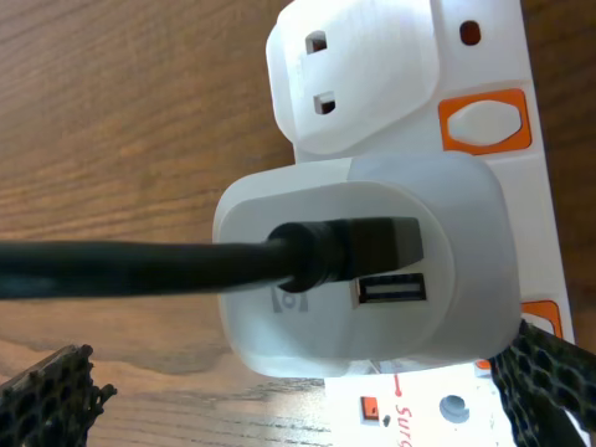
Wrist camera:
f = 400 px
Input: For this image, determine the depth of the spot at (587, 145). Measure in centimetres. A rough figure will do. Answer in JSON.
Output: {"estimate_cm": 12}
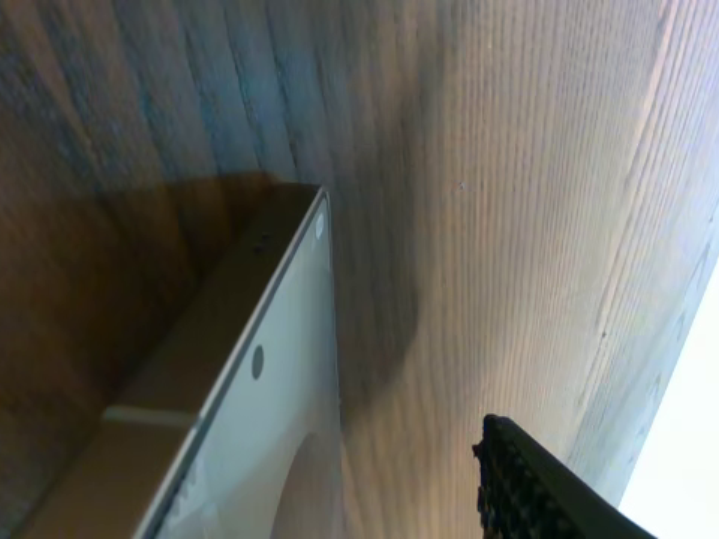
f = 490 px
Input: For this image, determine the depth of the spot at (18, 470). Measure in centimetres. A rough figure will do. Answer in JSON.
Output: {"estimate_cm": 7}
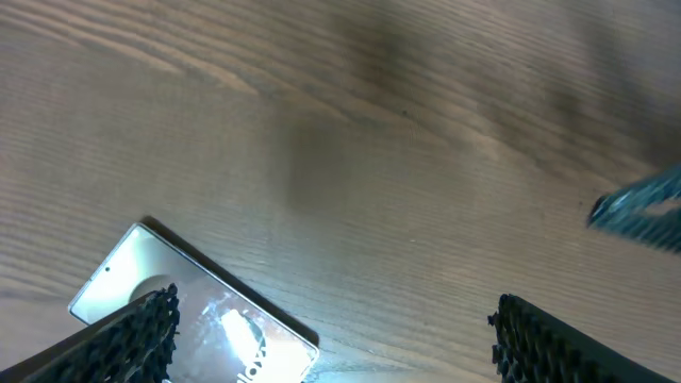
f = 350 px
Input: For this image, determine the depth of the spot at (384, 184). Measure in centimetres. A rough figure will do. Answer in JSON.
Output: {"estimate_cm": 28}
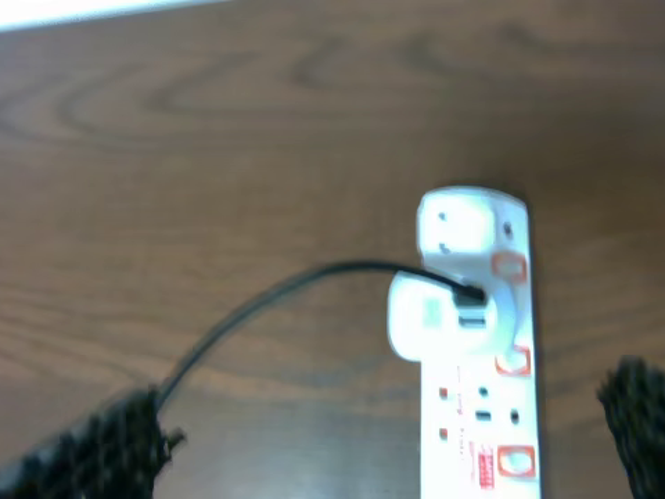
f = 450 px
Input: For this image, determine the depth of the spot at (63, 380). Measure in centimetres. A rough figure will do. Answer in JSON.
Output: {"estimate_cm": 37}
